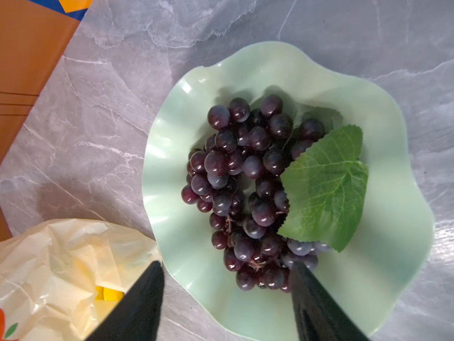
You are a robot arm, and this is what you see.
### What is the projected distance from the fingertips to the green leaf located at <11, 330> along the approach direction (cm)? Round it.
7 cm

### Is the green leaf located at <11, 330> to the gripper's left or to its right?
Left

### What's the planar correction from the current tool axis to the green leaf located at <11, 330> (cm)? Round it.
28 cm left, then 21 cm down

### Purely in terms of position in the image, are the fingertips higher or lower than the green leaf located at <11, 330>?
Higher

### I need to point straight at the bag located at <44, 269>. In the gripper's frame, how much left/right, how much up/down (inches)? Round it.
10 in left, then 6 in down

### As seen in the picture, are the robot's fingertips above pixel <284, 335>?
Yes

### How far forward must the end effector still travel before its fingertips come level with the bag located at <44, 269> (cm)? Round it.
12 cm

